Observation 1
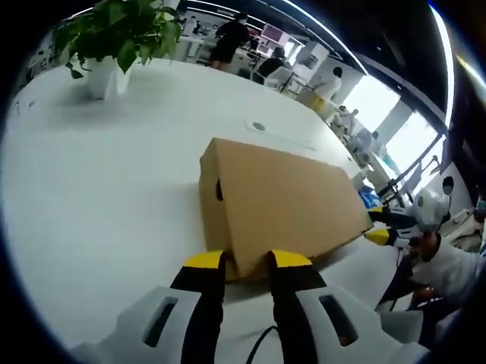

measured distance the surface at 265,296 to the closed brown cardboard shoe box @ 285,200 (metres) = 0.138
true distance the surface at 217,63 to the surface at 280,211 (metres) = 2.754
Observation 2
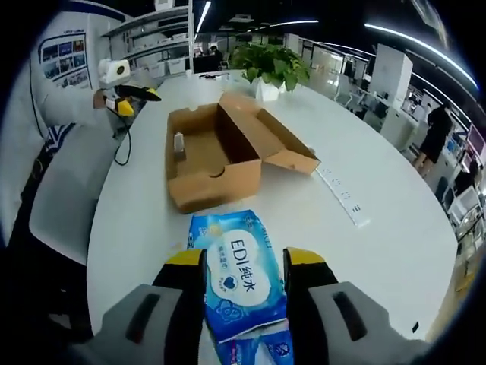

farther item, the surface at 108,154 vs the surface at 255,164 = surface at 108,154
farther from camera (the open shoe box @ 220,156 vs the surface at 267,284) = open shoe box @ 220,156
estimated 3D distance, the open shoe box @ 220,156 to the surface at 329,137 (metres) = 0.393
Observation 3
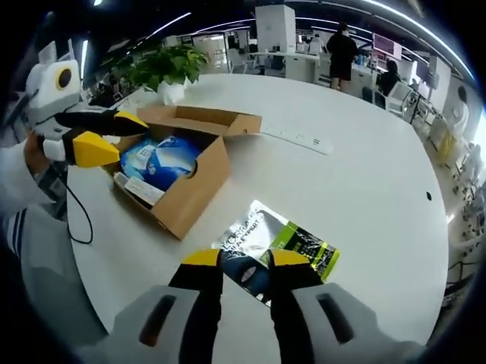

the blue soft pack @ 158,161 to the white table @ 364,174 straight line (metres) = 0.403
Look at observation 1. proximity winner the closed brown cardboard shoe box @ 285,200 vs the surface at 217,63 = closed brown cardboard shoe box @ 285,200
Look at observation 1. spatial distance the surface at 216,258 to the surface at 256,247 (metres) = 0.035
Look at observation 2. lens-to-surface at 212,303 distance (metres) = 0.150
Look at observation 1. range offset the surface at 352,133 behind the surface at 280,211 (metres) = 3.205
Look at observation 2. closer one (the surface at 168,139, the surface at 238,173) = surface at 238,173
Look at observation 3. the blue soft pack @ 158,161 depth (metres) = 0.234
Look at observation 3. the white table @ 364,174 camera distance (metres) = 0.276
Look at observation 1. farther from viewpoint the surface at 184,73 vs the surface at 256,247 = surface at 184,73
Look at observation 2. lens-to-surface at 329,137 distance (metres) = 0.502
